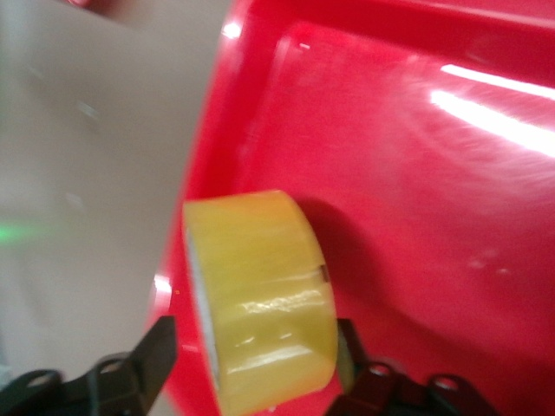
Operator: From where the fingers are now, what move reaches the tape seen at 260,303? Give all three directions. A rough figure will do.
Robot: right 0 centimetres, then up 3 centimetres, then back 4 centimetres
